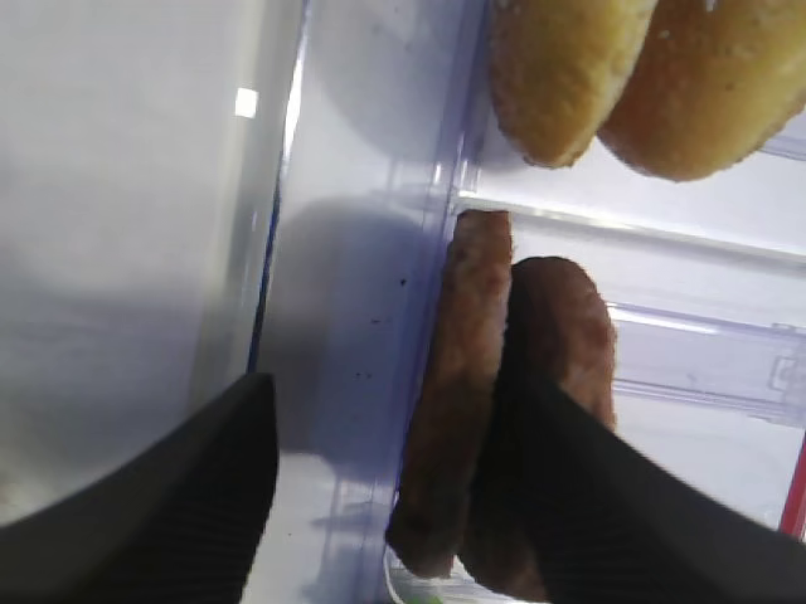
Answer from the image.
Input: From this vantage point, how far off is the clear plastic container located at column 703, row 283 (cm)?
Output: 23.5
